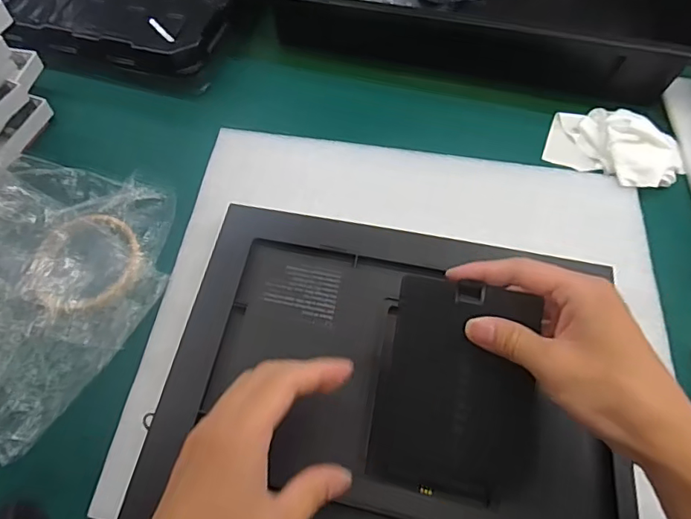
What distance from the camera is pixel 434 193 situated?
461 millimetres

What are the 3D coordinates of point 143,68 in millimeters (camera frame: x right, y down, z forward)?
(-205, -193, 489)

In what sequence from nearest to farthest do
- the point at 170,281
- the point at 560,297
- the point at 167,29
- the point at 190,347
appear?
the point at 560,297, the point at 190,347, the point at 170,281, the point at 167,29

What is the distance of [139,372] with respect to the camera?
0.379m

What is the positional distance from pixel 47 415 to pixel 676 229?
51.1 cm

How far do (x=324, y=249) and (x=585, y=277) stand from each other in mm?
187

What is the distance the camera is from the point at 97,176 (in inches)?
17.61

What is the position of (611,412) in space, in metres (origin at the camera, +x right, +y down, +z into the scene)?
(0.124, 0.070, 0.269)

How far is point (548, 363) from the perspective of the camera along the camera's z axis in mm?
289

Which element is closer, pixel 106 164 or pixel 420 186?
pixel 420 186

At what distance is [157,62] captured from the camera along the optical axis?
481 mm

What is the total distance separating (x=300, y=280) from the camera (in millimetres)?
392

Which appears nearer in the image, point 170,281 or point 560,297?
point 560,297

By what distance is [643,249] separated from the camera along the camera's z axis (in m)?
0.444

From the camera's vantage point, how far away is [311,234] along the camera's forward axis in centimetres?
42.2

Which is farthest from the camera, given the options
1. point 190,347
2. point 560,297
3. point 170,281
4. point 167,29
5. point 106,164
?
point 106,164

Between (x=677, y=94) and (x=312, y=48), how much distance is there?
37.7 cm

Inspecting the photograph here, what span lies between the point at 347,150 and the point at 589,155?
219mm

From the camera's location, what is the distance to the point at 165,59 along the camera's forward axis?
47.6cm

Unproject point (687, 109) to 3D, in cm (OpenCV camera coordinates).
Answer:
(32.0, -14.5, 50.6)

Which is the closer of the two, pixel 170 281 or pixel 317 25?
pixel 170 281

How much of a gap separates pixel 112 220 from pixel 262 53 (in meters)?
0.269

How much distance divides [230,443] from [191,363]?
12.6 cm
